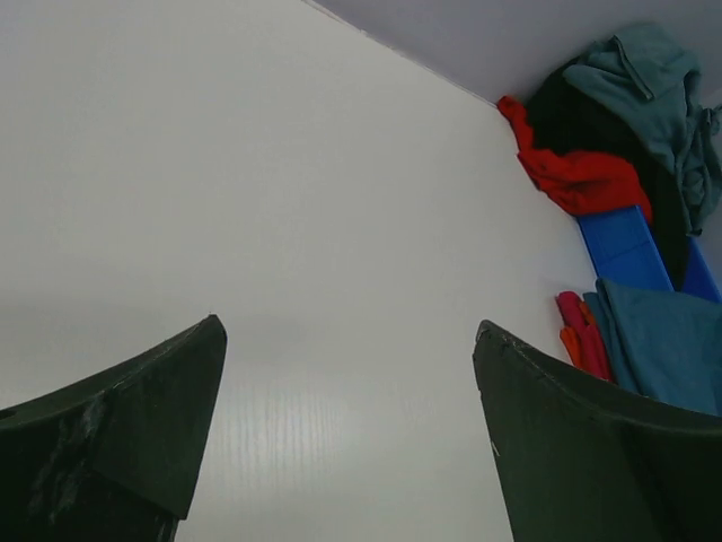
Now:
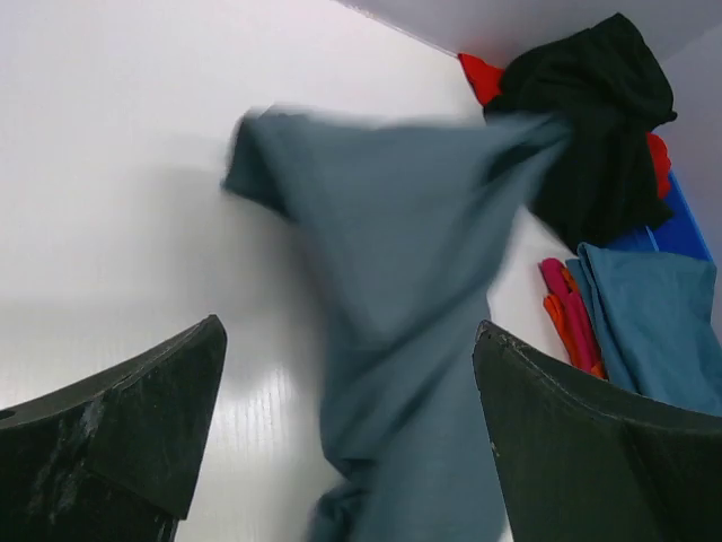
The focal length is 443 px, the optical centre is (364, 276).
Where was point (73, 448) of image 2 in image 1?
on the gripper
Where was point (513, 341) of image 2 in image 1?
on the gripper
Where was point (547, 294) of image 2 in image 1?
[564, 326]
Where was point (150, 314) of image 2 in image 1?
[197, 307]
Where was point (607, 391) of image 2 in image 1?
on the gripper
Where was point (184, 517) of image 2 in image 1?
on the gripper
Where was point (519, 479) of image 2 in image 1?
on the gripper
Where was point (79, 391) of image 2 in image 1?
on the gripper
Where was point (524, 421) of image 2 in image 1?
on the gripper
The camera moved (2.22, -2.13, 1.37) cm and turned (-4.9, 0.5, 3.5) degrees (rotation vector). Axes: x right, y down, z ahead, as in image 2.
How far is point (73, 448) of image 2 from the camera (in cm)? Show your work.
In image 1: it moves with the camera, so can't triangulate
Depth by eye ≈ 7.5 cm
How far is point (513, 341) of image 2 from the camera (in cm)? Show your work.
In image 1: it moves with the camera, so can't triangulate
Depth by eye ≈ 12.0 cm
